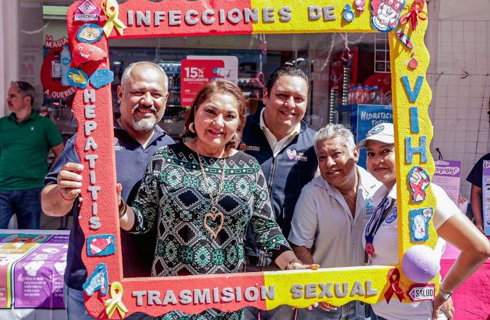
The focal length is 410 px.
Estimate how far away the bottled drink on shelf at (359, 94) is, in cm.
470.7
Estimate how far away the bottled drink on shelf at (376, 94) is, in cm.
465.2
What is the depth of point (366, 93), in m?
4.686
